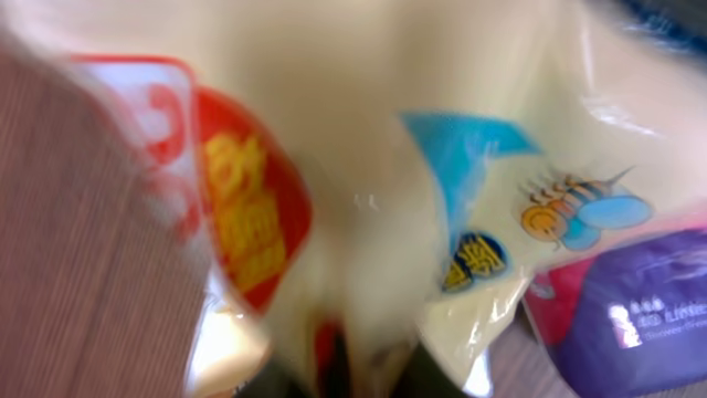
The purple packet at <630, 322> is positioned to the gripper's right.
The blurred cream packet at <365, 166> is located 12 centimeters from the end effector's fingertips.
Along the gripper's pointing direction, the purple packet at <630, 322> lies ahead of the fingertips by 3 centimeters.
